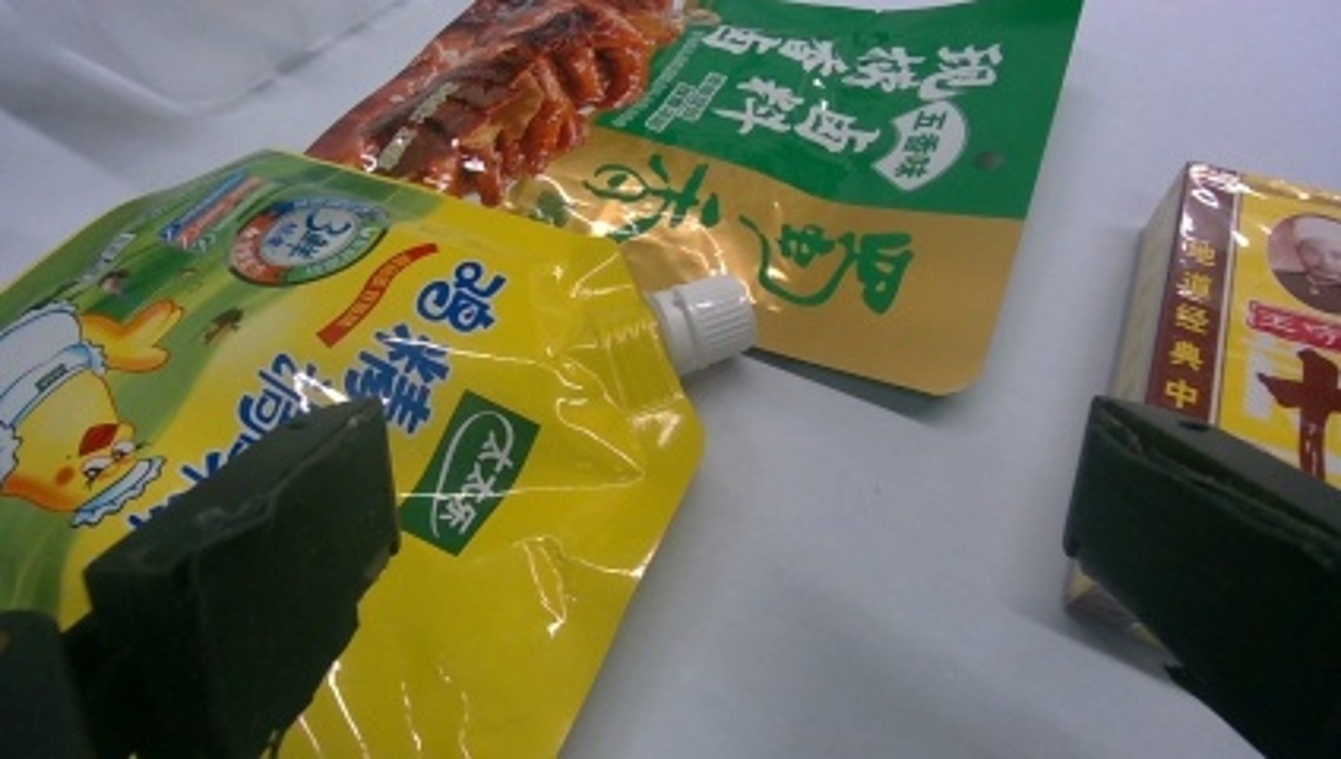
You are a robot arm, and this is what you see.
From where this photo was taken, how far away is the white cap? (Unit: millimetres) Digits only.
158
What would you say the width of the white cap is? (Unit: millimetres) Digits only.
21
